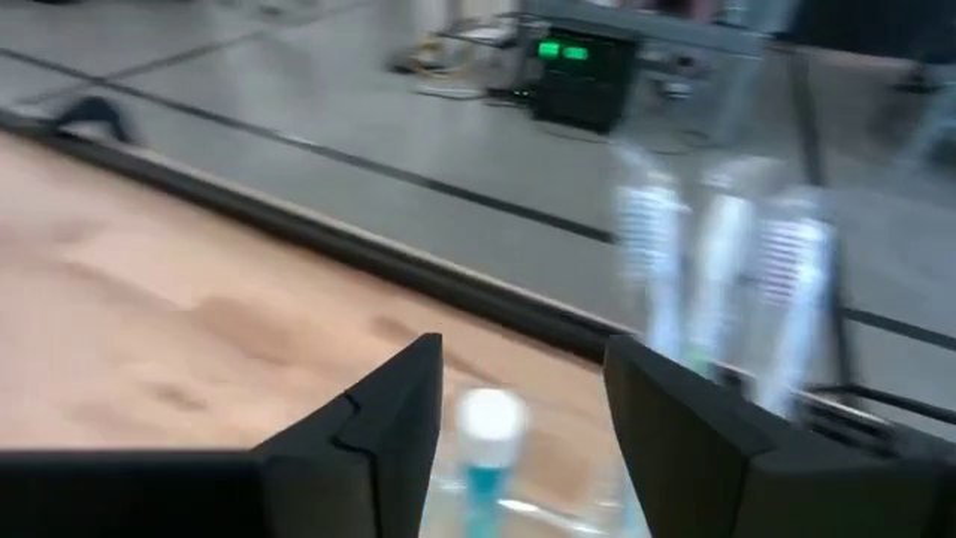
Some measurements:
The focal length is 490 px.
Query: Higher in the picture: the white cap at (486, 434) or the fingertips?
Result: the fingertips
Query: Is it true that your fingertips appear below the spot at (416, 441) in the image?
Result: no
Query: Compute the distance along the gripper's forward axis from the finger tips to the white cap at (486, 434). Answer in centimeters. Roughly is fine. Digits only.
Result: 5
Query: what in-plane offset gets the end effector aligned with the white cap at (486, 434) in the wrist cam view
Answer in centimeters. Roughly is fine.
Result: 1 left; 6 down
